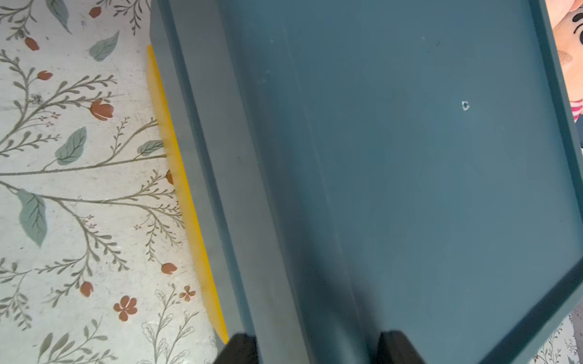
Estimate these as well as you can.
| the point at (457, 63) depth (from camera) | 12.6 cm |
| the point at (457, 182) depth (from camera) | 12.0 cm |
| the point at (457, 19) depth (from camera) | 12.8 cm |
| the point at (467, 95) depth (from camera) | 12.7 cm |
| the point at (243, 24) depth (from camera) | 8.3 cm |
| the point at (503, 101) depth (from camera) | 13.7 cm |
